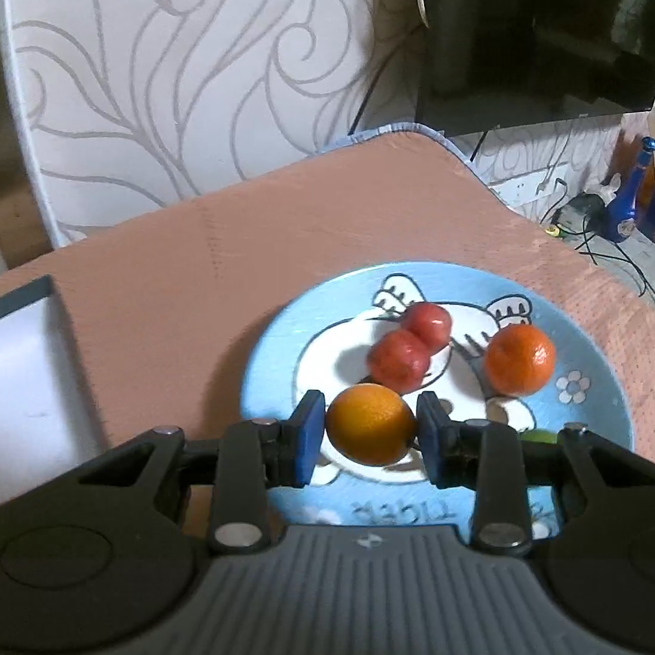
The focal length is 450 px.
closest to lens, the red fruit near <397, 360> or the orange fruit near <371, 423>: the orange fruit
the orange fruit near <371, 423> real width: 30 mm
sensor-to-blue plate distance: 255 mm
